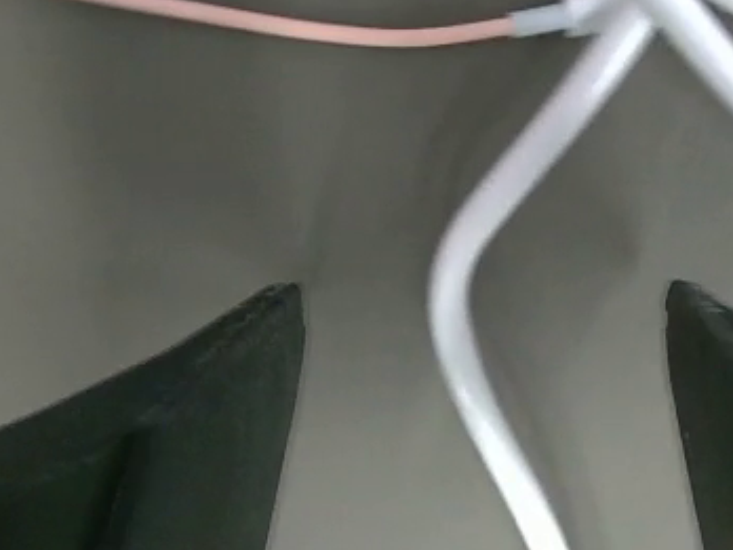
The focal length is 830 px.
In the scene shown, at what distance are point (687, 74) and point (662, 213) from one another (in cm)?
2.7

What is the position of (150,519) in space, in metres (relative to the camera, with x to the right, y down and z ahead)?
(-0.021, 0.024, 0.089)

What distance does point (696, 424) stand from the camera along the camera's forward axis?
0.122 meters

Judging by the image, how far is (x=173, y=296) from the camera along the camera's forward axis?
16.2 cm

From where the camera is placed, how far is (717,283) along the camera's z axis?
0.522 feet

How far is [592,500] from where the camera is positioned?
0.182 meters

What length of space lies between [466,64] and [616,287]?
5.4 centimetres

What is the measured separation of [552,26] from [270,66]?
0.049 metres

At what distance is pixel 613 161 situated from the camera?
14.9cm

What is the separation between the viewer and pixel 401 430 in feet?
0.571

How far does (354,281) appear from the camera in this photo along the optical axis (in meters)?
0.160

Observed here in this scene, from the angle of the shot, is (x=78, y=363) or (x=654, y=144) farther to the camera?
(x=78, y=363)

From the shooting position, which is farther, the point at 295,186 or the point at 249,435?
the point at 295,186

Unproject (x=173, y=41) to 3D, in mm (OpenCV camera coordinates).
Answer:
(-32, -40, 142)

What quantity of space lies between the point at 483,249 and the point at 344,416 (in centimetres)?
4.5

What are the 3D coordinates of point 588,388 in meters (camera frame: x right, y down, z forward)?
(0.046, 0.024, 0.170)

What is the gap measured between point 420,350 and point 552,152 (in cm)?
4.8

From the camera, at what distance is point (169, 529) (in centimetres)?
9.3

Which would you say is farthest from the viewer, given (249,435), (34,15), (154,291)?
(154,291)

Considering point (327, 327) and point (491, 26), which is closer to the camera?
point (491, 26)

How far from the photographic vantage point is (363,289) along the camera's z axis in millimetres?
161

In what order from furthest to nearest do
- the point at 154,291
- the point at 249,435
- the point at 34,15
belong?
the point at 154,291
the point at 34,15
the point at 249,435
